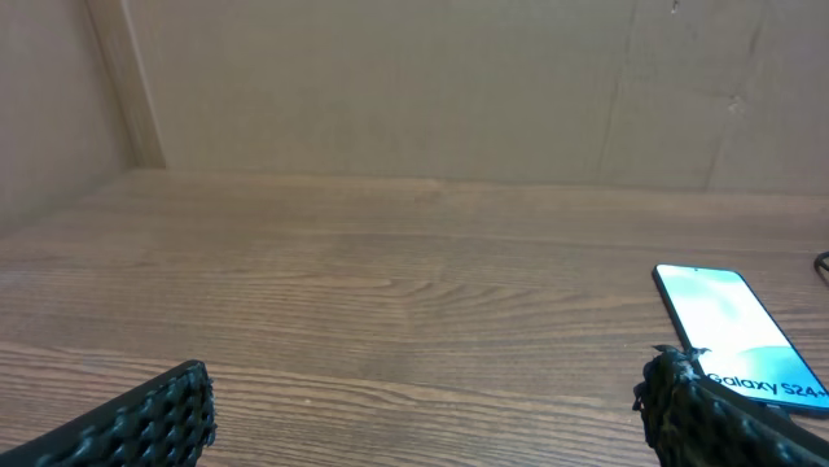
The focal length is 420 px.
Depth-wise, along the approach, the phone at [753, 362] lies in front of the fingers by 16.0 cm.
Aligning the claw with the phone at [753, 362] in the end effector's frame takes 24.5 cm right and 14.4 cm down.
